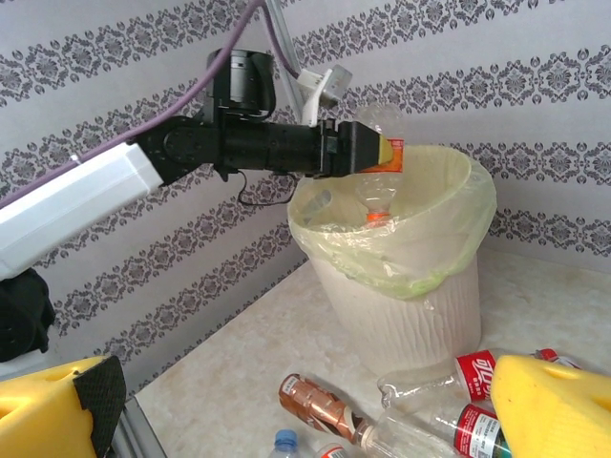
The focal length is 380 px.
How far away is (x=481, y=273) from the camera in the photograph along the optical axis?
73.7 centimetres

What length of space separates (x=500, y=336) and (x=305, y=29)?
0.747 meters

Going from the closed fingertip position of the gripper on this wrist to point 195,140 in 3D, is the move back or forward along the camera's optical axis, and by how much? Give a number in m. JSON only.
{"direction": "forward", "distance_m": 0.283}

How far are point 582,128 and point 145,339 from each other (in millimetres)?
906

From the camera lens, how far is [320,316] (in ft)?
2.589

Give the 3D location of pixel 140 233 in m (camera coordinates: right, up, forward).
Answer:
(-0.346, -0.001, 0.785)

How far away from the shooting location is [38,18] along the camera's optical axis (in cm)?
62.1

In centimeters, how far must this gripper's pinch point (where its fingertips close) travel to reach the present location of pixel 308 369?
61.9

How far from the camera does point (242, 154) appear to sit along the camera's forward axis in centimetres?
41.3

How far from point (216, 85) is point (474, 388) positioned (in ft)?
1.605

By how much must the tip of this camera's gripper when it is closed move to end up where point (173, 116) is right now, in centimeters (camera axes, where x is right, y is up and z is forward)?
(-13.2, 15.1, 27.9)

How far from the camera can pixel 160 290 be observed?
835 millimetres

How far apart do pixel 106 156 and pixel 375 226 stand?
28.8 cm

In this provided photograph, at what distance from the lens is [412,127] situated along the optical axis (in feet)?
2.539

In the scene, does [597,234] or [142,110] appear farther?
[142,110]

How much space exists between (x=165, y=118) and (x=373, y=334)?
0.390 meters

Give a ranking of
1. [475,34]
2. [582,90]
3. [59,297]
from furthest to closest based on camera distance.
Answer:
[59,297] > [475,34] > [582,90]

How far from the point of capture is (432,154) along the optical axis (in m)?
0.587

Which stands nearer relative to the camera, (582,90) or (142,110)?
(582,90)

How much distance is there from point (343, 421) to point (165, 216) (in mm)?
548

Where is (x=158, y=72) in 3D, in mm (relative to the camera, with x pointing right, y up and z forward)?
(-295, 324, 750)

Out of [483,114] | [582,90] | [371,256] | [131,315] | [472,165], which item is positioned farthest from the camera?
[131,315]

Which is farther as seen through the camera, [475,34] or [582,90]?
[475,34]

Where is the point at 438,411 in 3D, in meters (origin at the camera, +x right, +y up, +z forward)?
(0.176, -0.237, 0.494)

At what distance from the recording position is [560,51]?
52.1cm

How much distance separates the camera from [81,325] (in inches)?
29.33

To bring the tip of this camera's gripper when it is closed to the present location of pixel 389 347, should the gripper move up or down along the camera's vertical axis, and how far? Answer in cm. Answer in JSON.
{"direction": "down", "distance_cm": 13.1}
